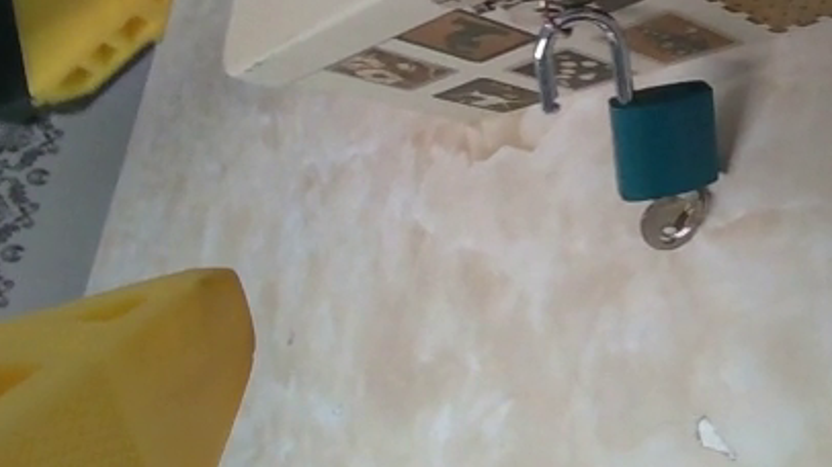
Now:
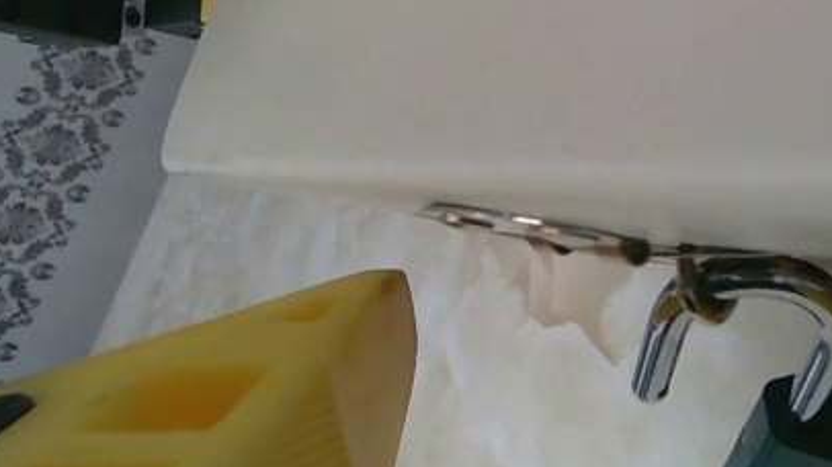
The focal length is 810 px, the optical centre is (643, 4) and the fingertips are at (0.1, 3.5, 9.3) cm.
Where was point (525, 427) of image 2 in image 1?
[484, 220]
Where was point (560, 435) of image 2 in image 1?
[508, 207]
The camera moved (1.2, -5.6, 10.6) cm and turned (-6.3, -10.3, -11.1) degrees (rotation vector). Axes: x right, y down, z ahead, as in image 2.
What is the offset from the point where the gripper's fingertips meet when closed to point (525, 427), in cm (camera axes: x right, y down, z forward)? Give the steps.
Same point in image 1: (484, 220)
Lens distortion: small
Without the rotation = (484, 220) rotated by (6.3, 10.3, 11.1) degrees = (604, 104)
Parallax in y = 104 - 427 = -323 px
Pixels from centre = 104 - 4 = 100 px
Depth = (focal length * move down - pixels from centre * move ahead) / parallax = (810 * (-5.6) - 100 * 10.6) / (-323) = (-4536 - 1060) / (-323) = -5596 / (-323) = 17.3 cm
Right of the camera = (x - centre x) * depth / focal length = (525 - 643) * 17.3 / 810 = -2.5 cm
Down from the camera = (y - centre y) * depth / focal length = (427 - 4) * 17.3 / 810 = 9.0 cm
From the fingertips = (right, down, depth) - fingertips = (-2.5, 9.0, 17.3) - (0.1, 3.5, 9.3) = (-2.6, 5.5, 8.0) cm
Between the fingers? no
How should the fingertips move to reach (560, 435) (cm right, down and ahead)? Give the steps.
Same point in image 1: (508, 207)
Lens distortion: small
Without the rotation = (508, 207) rotated by (6.3, 10.3, 11.1) degrees = (629, 98)
Parallax in y = 98 - 435 = -337 px
Pixels from centre = 98 - 4 = 94 px
Depth = (focal length * move down - pixels from centre * move ahead) / parallax = (810 * (-5.6) - 94 * 10.6) / (-337) = (-4536 - 996.4) / (-337) = -5532.4 / (-337) = 16.4 cm
Right of the camera = (x - centre x) * depth / focal length = (560 - 643) * 16.4 / 810 = -1.7 cm
Down from the camera = (y - centre y) * depth / focal length = (435 - 4) * 16.4 / 810 = 8.7 cm
From the fingertips = (right, down, depth) - fingertips = (-1.7, 8.7, 16.4) - (0.1, 3.5, 9.3) = (-1.8, 5.2, 7.1) cm
Between the fingers? no
